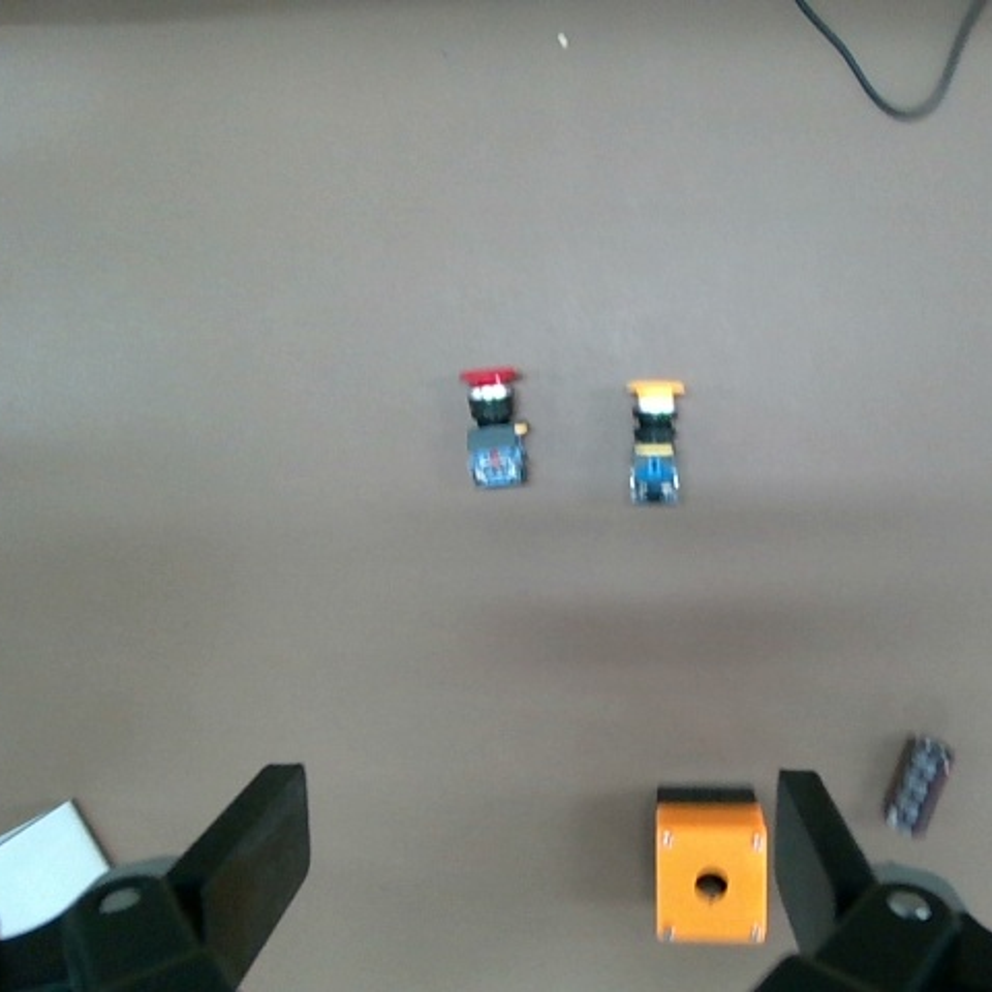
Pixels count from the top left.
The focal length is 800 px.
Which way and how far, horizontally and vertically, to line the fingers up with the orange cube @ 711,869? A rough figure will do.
Right by 86 millimetres; down by 225 millimetres

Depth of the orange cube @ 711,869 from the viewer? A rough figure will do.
About 526 millimetres

